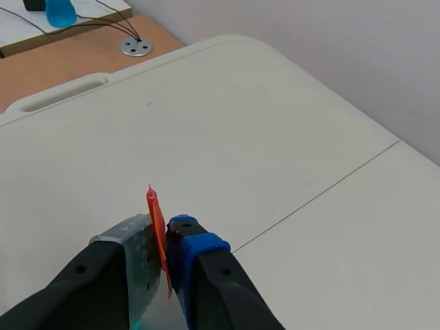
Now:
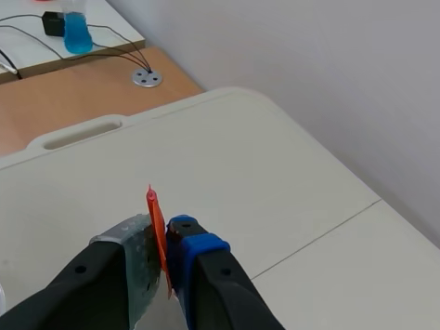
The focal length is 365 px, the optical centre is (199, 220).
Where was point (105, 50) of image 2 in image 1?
[90, 21]
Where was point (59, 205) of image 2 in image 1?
[42, 169]
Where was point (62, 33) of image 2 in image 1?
[44, 8]
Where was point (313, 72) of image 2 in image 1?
[313, 16]
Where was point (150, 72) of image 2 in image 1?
[140, 40]
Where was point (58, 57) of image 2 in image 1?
[41, 32]
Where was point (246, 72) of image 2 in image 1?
[240, 27]
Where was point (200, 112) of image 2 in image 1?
[193, 62]
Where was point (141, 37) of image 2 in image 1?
[128, 6]
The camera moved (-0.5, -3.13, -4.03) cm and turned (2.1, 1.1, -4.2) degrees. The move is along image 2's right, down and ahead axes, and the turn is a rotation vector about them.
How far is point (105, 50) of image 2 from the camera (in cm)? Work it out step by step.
In image 1: (90, 21)
Lens distortion: small
Without the rotation = (90, 21) rotated by (-2.1, -1.1, 4.2) degrees = (99, 29)
Parallax in y = 29 - 50 = -21 px
Pixels from centre = 29 - 220 = -191 px
Depth = (focal length * move down - pixels from centre * move ahead) / parallax = (365 * (-3.13) - (-191) * (-4.03)) / (-21) = (-1142.45 - 769.73) / (-21) = -1912.18 / (-21) = 91.1 cm
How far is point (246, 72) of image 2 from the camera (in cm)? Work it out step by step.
In image 1: (240, 27)
Lens distortion: small
Without the rotation = (240, 27) rotated by (-2.1, -1.1, 4.2) degrees = (245, 47)
Parallax in y = 47 - 72 = -25 px
Pixels from centre = 47 - 220 = -173 px
Depth = (focal length * move down - pixels from centre * move ahead) / parallax = (365 * (-3.13) - (-173) * (-4.03)) / (-25) = (-1142.45 - 697.19) / (-25) = -1839.64 / (-25) = 73.6 cm
